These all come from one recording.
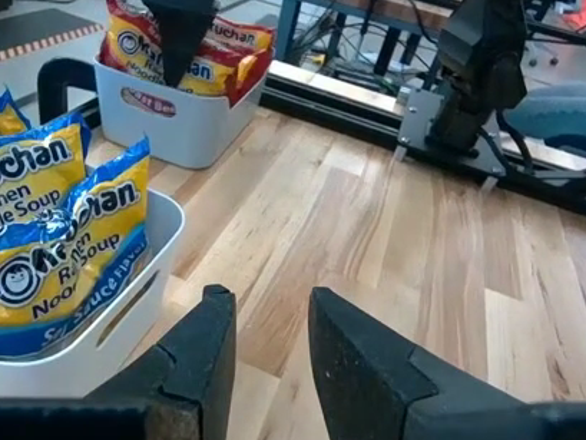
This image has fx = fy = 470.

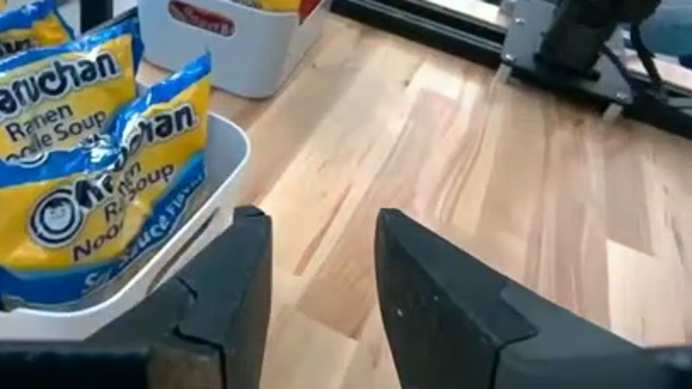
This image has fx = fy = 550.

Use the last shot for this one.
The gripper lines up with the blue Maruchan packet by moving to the left.
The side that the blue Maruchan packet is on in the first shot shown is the left.
